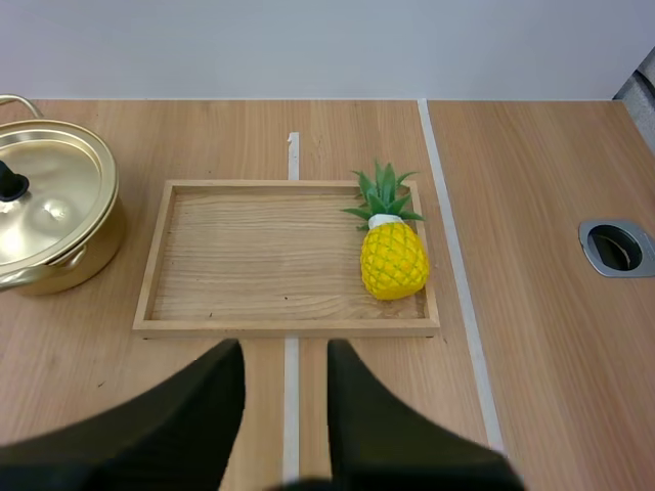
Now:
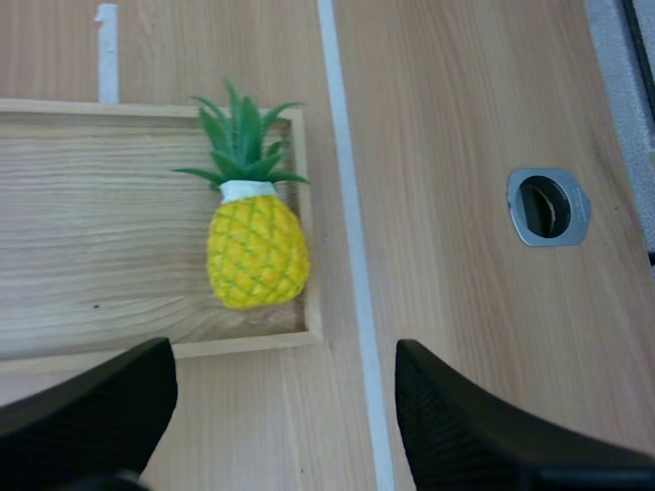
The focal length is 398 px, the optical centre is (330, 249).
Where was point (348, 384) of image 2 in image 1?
[460, 369]
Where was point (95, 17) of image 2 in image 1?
[287, 139]
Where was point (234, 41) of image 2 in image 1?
[368, 147]
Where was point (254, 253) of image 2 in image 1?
[395, 251]
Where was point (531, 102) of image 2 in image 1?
[591, 174]
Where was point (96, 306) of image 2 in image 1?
[286, 298]
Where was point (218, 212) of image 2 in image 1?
[369, 233]
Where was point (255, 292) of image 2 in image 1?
[396, 275]
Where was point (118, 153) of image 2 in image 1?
[300, 210]
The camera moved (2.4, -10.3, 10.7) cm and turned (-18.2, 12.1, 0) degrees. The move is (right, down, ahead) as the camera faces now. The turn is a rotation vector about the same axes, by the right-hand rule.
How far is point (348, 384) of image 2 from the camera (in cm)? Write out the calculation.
Same point in image 1: (460, 369)
Lens distortion: small
With the camera's turn undone = (460, 369) rotated by (18.2, -12.1, 0) degrees = (368, 236)
Disparity in y = 236 - 384 = -148 px
Pixels from centre = 236 - 249 = -13 px
Depth = (focal length * move down - pixels from centre * move ahead) / disparity = (398 * (-10.3) - (-13) * 10.7) / (-148) = (-4099.4 - (-139.1)) / (-148) = -3960.3 / (-148) = 26.8 cm
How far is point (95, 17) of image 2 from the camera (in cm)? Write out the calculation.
Same point in image 1: (287, 139)
Lens distortion: small
With the camera's turn undone = (287, 139) rotated by (18.2, -12.1, 0) degrees = (183, -27)
Disparity in x = 183 - 95 = 88 px
Pixels from centre = 183 - 330 = -147 px
Depth = (focal length * move right - pixels from centre * move ahead) / disparity = (398 * 2.4 - (-147) * 10.7) / 88 = (955.2 - (-1572.9)) / 88 = 2528.1 / 88 = 28.7 cm
